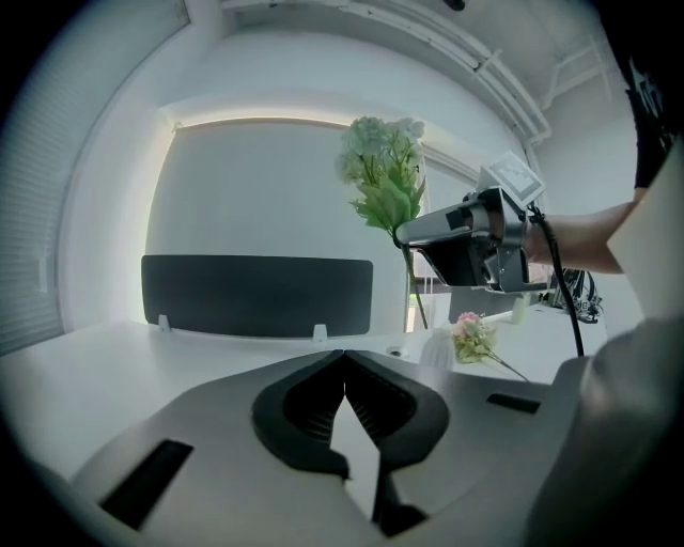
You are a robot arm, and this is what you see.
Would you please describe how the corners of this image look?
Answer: The corners are dark, with the rounded black border typical of a fisheye lens.
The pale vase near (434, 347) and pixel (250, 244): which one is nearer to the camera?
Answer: pale vase near (434, 347)
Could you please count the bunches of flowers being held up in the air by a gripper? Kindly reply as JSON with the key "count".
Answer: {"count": 1}
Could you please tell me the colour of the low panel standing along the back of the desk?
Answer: Dark grey
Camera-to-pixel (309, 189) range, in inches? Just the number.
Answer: 24.3
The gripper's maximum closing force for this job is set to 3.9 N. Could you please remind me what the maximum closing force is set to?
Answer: The maximum closing force is set to 3.9 N.
